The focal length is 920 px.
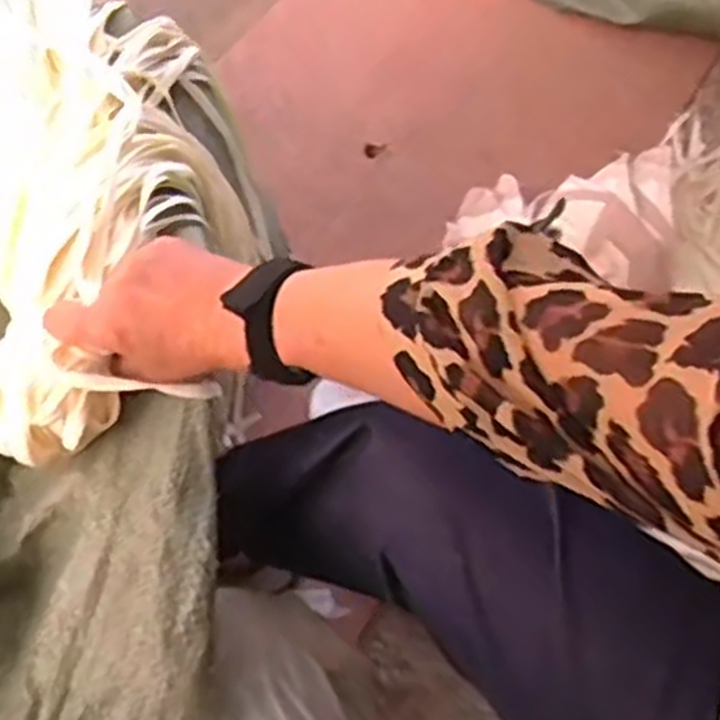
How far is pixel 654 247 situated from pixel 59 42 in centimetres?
57.1

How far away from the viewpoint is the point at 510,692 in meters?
0.485

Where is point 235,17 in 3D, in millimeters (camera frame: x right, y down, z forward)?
(-159, -439, 1128)

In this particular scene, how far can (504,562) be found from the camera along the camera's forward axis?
0.469 metres

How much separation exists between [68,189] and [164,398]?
14.4 cm

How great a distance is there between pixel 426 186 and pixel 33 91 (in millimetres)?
595

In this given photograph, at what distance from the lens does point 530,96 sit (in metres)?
1.180

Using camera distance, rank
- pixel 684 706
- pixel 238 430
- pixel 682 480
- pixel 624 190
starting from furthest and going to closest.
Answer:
pixel 624 190 > pixel 238 430 > pixel 684 706 > pixel 682 480

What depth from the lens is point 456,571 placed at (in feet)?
1.552

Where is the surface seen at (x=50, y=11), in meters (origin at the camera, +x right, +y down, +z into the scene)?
(-0.231, -0.260, 0.647)

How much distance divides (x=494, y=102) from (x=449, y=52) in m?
0.088

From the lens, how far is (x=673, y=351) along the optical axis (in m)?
0.300

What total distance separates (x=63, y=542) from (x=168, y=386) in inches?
4.92

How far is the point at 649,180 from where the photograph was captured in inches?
37.31

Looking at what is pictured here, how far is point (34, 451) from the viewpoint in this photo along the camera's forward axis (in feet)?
1.681

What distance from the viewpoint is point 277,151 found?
1.014 meters

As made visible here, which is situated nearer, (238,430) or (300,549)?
(300,549)

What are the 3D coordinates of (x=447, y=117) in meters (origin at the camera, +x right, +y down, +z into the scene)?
(0.110, -0.305, 1.131)

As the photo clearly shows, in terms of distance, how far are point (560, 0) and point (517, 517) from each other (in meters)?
0.970

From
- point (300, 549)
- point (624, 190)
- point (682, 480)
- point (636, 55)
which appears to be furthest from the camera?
point (636, 55)

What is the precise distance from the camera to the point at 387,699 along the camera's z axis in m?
0.890

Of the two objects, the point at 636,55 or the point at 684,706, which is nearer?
the point at 684,706
